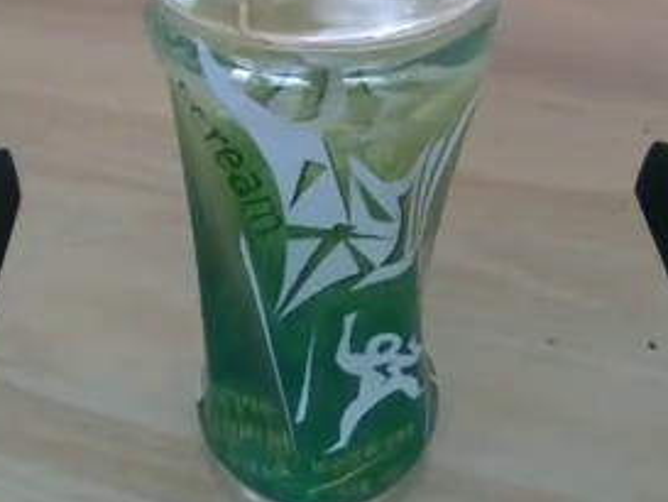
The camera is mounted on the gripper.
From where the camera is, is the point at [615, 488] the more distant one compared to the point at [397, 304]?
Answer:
Yep
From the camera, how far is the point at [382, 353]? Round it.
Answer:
19 centimeters
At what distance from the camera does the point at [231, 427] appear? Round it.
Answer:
22 centimeters
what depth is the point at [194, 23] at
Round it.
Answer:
13 centimeters
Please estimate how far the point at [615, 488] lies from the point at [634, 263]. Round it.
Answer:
10 centimeters
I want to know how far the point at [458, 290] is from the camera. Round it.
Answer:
31 centimeters
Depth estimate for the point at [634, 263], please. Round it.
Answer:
32 centimeters
